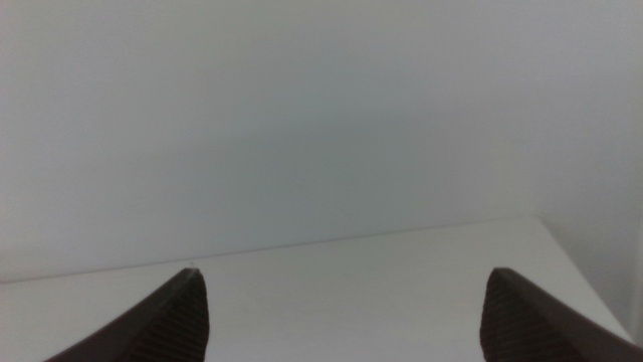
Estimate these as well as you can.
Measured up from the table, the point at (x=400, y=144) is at 128 millimeters.
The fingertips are 253 millimeters off the table.
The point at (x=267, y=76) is 236 millimeters above the table.
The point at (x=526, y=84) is 186 millimeters above the table.
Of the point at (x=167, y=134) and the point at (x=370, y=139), the point at (x=167, y=134) is higher.
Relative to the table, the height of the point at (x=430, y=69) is 219 millimeters.
